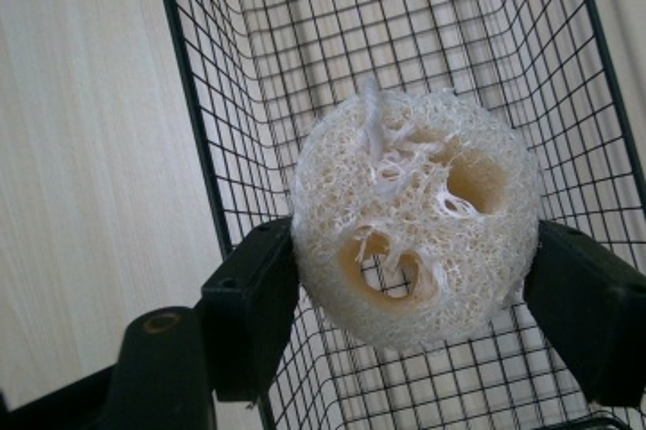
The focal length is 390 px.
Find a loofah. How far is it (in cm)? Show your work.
Pixel: (415, 190)
Edges: (401, 350), (426, 95)
Size in pixels = √((426 - 401)² + (350 - 95)²) = 256 px
Actual size ≈ 5.6 cm
Depth = focal length · actual size / size in pixels = 390 · 5.6 / 256 = 8.5 cm
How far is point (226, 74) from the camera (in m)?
0.22
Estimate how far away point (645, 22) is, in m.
0.21
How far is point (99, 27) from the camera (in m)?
0.23
